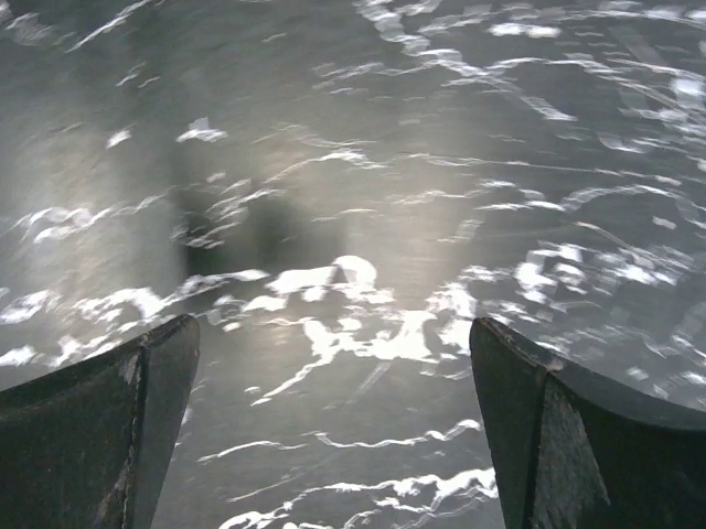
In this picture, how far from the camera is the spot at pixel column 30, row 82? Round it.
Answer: approximately 19 centimeters
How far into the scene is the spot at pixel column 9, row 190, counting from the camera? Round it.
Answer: approximately 20 centimeters
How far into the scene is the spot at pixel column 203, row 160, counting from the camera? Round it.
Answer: approximately 22 centimeters
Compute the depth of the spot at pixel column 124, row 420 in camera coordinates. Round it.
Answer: approximately 10 centimeters
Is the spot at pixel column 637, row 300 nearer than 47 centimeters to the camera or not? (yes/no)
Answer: yes
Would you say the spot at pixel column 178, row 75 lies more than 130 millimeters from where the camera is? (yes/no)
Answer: yes
